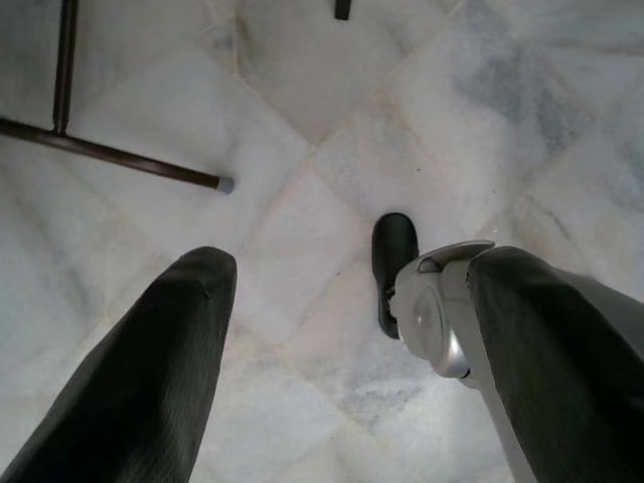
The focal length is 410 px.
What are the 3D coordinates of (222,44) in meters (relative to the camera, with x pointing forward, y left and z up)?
(0.627, 0.161, 0.299)

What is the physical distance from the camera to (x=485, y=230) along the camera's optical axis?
24.75 inches

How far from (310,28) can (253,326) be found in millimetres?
468

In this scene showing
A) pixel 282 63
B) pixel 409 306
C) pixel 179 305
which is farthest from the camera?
pixel 282 63

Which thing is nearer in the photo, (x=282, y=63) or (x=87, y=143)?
(x=87, y=143)

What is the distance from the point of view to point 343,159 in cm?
62.9

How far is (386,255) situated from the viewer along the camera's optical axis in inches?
23.74

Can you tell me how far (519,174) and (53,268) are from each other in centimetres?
75.2

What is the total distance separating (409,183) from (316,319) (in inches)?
10.02

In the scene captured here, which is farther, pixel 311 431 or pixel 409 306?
pixel 311 431

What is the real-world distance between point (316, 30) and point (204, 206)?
31.9 cm

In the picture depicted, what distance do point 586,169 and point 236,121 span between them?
538 millimetres

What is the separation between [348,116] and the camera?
62.5 centimetres

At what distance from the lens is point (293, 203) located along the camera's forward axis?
63.6 centimetres

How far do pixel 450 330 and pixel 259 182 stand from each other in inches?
17.20

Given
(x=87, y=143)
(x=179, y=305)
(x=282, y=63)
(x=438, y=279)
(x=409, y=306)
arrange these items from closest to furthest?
(x=179, y=305), (x=438, y=279), (x=409, y=306), (x=87, y=143), (x=282, y=63)

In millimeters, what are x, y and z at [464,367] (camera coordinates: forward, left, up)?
(271, -91, -85)

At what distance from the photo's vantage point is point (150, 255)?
650 mm

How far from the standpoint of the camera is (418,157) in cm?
62.5

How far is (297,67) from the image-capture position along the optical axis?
0.62 m

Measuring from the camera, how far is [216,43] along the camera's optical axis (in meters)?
0.63

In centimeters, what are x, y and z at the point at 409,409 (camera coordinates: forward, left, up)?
(64.4, -12.9, -26.8)

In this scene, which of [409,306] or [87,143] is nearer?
[409,306]
